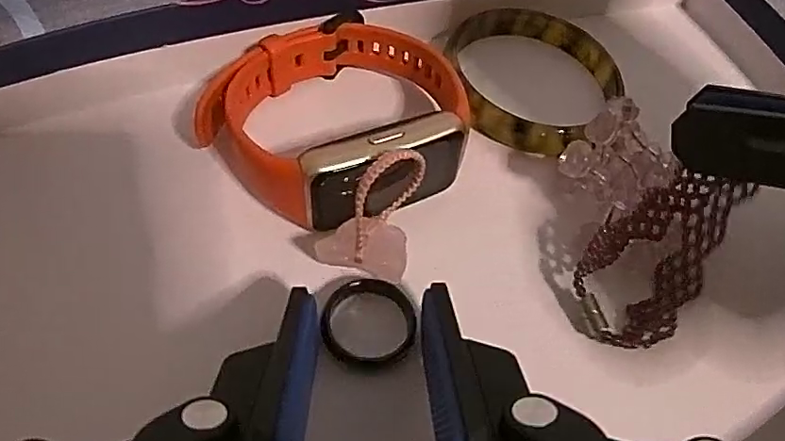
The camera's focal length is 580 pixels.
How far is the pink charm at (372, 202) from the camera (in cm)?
14.4
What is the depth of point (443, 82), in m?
0.166
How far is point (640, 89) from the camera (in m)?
0.192
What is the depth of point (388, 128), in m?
0.139
